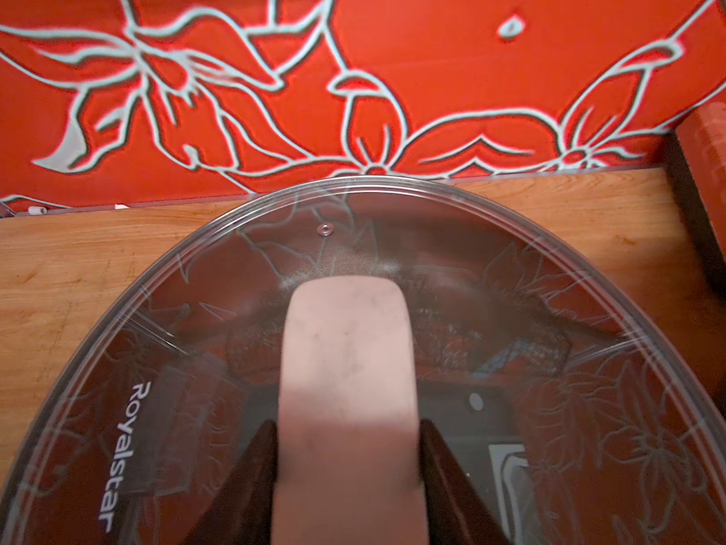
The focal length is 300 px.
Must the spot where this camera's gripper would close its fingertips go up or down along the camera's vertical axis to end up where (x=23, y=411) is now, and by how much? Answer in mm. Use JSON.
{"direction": "down", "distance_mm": 59}

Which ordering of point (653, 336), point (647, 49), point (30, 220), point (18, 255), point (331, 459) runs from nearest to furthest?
1. point (331, 459)
2. point (653, 336)
3. point (647, 49)
4. point (18, 255)
5. point (30, 220)

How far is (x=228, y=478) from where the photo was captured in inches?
2.76

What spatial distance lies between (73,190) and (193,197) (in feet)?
0.483

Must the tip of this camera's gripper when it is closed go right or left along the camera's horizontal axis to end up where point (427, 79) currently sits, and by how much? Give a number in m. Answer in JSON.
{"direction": "right", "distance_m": 0.065}

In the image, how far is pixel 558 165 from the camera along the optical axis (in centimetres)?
37.4

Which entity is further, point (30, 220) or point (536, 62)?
point (30, 220)

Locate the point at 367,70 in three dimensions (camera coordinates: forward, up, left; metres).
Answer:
(0.279, 0.176, -0.003)

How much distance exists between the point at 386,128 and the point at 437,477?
313mm

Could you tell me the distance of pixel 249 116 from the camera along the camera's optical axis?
30.3 centimetres

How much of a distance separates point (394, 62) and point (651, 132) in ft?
0.981

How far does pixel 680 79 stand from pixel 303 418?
1.453 feet

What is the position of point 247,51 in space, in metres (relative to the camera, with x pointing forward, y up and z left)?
(0.259, 0.183, 0.103)

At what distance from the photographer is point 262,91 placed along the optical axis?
286mm

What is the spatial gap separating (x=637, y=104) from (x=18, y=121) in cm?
63.7

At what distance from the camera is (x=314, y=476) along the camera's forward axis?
83 millimetres

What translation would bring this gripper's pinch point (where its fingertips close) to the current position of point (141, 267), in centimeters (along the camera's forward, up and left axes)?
(21.4, 5.3, 23.1)

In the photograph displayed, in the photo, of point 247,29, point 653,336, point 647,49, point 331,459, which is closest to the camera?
point 331,459

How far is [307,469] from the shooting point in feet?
0.274

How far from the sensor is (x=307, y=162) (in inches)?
13.71

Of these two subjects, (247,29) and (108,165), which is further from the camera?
(108,165)

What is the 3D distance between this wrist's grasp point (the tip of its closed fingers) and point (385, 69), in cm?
29.1

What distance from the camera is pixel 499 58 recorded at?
28.0 cm

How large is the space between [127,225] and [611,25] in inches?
20.30

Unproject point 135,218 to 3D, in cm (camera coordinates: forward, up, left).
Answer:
(34.6, 6.0, 27.1)

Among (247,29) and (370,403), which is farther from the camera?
(247,29)

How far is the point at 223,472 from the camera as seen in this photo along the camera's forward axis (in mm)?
184
